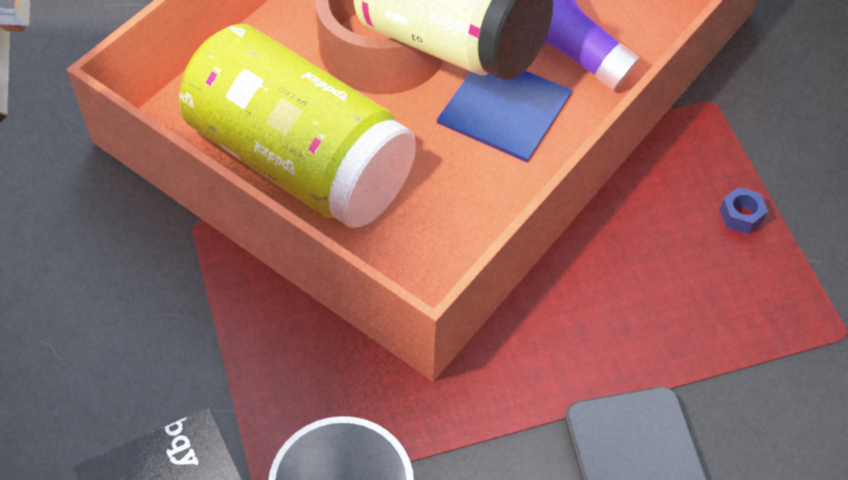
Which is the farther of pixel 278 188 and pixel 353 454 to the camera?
pixel 278 188

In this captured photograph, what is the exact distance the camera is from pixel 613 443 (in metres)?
0.688

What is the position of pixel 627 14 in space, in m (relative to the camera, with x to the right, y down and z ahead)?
(0.154, -0.171, 0.888)

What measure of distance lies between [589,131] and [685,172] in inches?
2.85

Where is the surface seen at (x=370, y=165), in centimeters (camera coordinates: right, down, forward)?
(-3.3, -4.6, 72.2)

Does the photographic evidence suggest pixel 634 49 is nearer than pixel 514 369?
No

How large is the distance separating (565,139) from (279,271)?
0.222 metres

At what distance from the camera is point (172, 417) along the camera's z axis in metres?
0.704

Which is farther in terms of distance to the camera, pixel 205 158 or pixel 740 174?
pixel 740 174

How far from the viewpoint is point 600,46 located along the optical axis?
82.5 cm

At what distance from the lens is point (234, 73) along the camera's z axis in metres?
0.748

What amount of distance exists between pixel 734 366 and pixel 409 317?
21.0 cm

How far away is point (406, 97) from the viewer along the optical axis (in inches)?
33.06

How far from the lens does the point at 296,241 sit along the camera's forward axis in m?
0.705

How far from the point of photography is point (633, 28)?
880 mm

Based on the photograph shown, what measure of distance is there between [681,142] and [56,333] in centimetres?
44.0

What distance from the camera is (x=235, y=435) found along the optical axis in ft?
2.291
